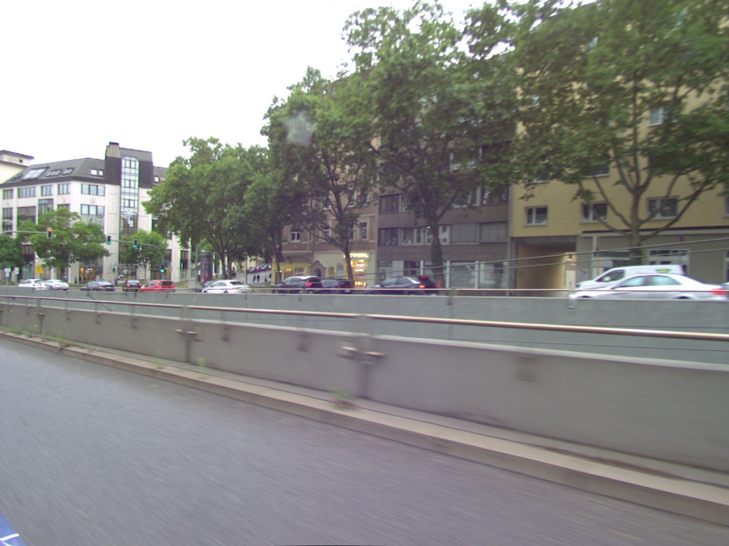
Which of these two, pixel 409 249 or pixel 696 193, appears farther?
pixel 409 249

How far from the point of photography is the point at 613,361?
11.7m

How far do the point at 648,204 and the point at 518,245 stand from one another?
8462mm

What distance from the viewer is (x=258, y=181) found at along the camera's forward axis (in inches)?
1423

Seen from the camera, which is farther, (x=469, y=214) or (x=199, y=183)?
(x=199, y=183)

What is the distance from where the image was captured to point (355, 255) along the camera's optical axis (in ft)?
147

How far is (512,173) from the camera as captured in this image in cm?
2514

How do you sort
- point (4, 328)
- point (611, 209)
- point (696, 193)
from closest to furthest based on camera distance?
1. point (4, 328)
2. point (696, 193)
3. point (611, 209)

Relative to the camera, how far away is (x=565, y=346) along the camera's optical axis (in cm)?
1235

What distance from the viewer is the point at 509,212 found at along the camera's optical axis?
116 ft

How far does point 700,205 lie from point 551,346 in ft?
72.2

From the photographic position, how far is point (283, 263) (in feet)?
171

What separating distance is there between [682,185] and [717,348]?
2223 cm

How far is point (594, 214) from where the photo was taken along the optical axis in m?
31.9

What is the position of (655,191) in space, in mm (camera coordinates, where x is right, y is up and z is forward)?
(17947, 4888, 29420)

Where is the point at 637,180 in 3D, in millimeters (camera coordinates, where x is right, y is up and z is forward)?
(14104, 4681, 24634)

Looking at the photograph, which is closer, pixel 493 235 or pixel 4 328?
pixel 4 328

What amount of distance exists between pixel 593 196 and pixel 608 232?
12.5 feet

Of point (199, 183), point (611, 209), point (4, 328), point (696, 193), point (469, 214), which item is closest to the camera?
point (4, 328)

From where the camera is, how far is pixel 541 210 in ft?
128

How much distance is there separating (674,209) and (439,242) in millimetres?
14140

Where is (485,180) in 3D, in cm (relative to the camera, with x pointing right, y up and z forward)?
(762, 574, 2950)

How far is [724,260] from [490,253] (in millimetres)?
13891
